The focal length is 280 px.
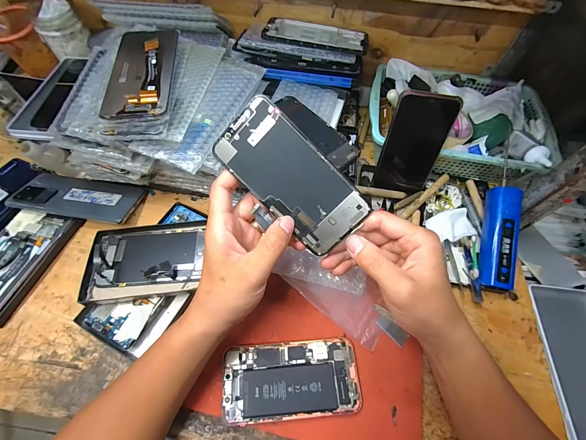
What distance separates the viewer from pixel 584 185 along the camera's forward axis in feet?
0.97

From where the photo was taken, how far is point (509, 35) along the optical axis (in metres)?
0.41

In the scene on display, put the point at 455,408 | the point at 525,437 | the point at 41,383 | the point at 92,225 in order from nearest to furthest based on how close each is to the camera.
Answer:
the point at 525,437, the point at 455,408, the point at 41,383, the point at 92,225

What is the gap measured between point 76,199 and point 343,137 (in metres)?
0.38

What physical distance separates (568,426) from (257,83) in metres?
0.54

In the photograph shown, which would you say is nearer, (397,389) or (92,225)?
(397,389)

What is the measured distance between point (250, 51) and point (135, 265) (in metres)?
0.35

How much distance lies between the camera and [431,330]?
23.2 centimetres

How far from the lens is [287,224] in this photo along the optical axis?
0.829 feet

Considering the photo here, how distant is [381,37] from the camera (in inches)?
17.33

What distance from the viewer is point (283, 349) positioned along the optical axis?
31.5cm

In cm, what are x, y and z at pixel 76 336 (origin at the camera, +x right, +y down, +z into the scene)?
(-25.1, 13.5, 32.1)

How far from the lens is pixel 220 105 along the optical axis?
1.127 feet

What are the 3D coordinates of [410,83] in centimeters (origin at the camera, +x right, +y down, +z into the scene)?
(19.3, -22.3, 45.5)

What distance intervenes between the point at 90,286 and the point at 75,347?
0.222 feet

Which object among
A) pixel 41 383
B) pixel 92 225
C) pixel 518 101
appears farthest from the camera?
pixel 518 101

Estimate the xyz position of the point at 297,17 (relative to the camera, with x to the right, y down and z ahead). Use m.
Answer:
(0.007, -0.321, 0.442)

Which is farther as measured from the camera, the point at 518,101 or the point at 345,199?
the point at 518,101

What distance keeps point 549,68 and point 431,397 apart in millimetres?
904

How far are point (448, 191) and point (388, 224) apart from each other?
9.93 inches

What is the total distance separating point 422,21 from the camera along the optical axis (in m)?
0.41

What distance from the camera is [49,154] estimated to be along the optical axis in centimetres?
37.2

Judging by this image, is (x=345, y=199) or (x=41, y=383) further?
(x=41, y=383)
